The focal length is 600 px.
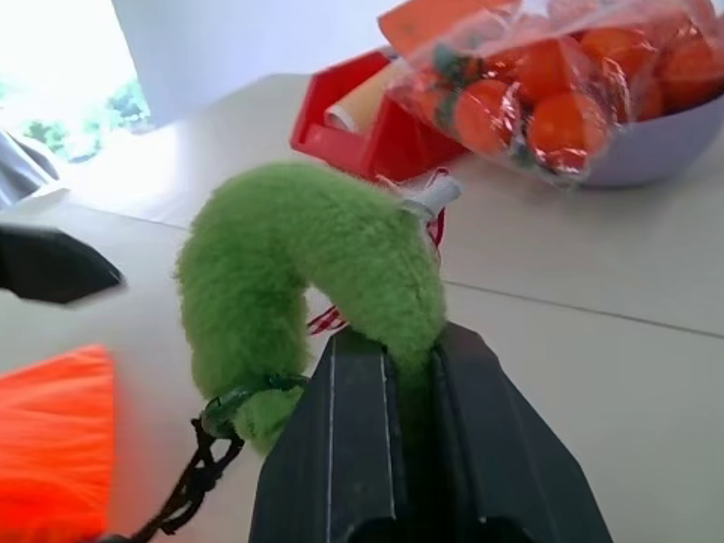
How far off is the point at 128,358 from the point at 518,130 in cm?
25.9

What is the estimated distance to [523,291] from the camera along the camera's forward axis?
0.299 meters

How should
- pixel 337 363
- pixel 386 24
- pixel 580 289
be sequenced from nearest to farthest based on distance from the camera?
1. pixel 337 363
2. pixel 580 289
3. pixel 386 24

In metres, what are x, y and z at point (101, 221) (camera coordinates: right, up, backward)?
(-0.247, 0.047, -0.560)

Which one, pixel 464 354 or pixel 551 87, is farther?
pixel 551 87

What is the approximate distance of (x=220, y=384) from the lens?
10.0cm

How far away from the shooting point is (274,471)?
6.4 cm

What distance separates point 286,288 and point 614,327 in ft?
0.672

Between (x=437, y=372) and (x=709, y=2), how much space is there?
0.393m

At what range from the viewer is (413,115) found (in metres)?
0.425

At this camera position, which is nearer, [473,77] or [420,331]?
[420,331]

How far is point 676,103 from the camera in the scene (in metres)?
0.363

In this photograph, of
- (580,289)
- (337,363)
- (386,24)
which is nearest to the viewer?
(337,363)

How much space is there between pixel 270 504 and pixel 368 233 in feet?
0.124

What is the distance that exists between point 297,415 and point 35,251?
172 mm

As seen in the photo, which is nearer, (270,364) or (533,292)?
(270,364)

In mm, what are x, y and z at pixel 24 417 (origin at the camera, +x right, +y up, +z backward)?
(-157, -68, -271)

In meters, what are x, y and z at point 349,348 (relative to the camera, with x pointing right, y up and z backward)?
(-0.002, -0.011, -0.084)

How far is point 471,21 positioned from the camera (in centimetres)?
41.3

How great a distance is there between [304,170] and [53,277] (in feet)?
0.493

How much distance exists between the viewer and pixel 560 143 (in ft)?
1.060

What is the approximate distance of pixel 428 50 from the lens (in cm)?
40.8

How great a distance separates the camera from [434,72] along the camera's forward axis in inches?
15.51
